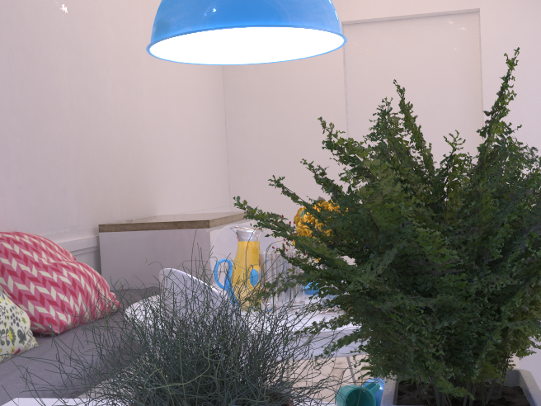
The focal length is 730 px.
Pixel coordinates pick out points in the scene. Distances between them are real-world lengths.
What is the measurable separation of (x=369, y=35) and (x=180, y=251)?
12.0ft

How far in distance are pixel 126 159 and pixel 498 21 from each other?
3.70 m

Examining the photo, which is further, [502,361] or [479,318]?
[502,361]

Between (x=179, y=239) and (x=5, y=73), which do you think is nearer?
(x=5, y=73)

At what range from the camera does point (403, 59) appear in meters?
6.82

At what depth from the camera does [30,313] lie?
9.08ft

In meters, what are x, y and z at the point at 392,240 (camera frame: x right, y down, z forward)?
(0.12, 0.04, 0.73)

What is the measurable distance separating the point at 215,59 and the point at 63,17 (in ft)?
6.32

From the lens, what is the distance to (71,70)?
3997 mm

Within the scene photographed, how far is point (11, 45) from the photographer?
3428 mm

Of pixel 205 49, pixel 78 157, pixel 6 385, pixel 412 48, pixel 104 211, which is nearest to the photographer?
pixel 6 385

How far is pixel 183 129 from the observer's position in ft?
19.1

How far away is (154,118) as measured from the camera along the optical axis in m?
5.20

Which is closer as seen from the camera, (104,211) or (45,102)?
(45,102)

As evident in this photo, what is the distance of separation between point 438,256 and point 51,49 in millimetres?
3456

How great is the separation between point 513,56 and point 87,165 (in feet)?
13.5

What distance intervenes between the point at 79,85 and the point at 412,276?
3.63 m

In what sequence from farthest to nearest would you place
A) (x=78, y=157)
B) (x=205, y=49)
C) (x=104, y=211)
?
1. (x=104, y=211)
2. (x=78, y=157)
3. (x=205, y=49)

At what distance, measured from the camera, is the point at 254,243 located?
2.27 m

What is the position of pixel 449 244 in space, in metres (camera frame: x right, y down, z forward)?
(0.18, 0.04, 0.72)

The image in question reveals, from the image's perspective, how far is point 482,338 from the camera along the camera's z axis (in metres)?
0.73

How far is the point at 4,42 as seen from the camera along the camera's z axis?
11.1 feet

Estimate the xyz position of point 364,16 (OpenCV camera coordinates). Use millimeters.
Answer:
(858, -1702, 6744)
